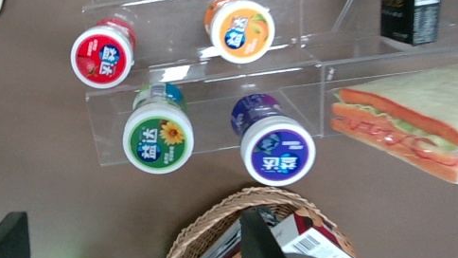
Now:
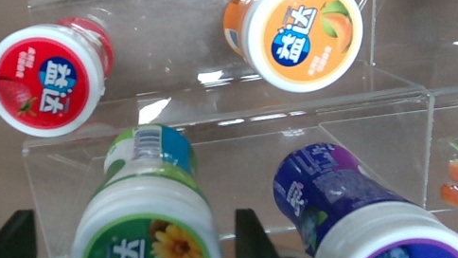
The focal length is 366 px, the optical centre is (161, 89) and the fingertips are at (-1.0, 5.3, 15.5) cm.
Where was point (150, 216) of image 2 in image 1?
[159, 117]
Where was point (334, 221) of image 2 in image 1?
[249, 126]
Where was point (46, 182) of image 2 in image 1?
[99, 116]
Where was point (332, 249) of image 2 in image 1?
[246, 138]
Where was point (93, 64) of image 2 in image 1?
[128, 48]
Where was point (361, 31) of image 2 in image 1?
[273, 30]
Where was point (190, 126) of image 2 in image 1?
[182, 83]
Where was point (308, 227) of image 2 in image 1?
[241, 133]
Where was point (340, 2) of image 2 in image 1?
[260, 14]
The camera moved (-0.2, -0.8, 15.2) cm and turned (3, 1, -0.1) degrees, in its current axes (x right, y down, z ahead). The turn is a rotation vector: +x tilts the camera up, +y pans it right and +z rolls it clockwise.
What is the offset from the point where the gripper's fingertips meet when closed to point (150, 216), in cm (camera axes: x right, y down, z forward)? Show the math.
Same point in image 1: (159, 117)
Lens distortion: small
Corrected for the turn = (159, 117) rotated by (-3, -1, 0.1) degrees = (153, 136)
Parallax in y = 136 − 216 = -80 px
Pixels from centre = 136 − 89 = 47 px
Depth = (focal length × move down − pixels from centre × move ahead) / parallax = (366 × (-0.8) − 47 × 15.2) / (-80) = (-292.8 − 714.4) / (-80) = -1007.2 / (-80) = 12.6 cm
Right of the camera = (x − centre x) × depth / focal length = (150 − 161) × 12.6 / 366 = -0.4 cm
Down from the camera = (y − centre y) × depth / focal length = (216 − 89) × 12.6 / 366 = 4.4 cm
Offset = (right, down, depth) − fingertips = (-0.4, 4.4, 12.6) − (-1.0, 5.3, 15.5) = (0.6, -0.9, -2.9) cm
Between the fingers? maybe
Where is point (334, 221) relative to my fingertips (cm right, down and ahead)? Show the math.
Same point in image 1: (249, 126)
Lens distortion: small
Corrected for the turn = (249, 126) rotated by (-3, -1, 0.1) degrees = (243, 145)
Parallax in x = 243 − 334 = -91 px
Pixels from centre = 243 − 161 = 82 px
Depth = (focal length × move right − pixels from centre × move ahead) / parallax = (366 × (-0.2) − 82 × 15.2) / (-91) = (-73.2 − 1246.4) / (-91) = -1319.6 / (-91) = 14.5 cm
Right of the camera = (x − centre x) × depth / focal length = (334 − 161) × 14.5 / 366 = 6.9 cm
Down from the camera = (y − centre y) × depth / focal length = (221 − 89) × 14.5 / 366 = 5.2 cm
Offset = (right, down, depth) − fingertips = (6.9, 5.2, 14.5) − (-1.0, 5.3, 15.5) = (7.9, -0.1, -1.0) cm
Between the fingers? no
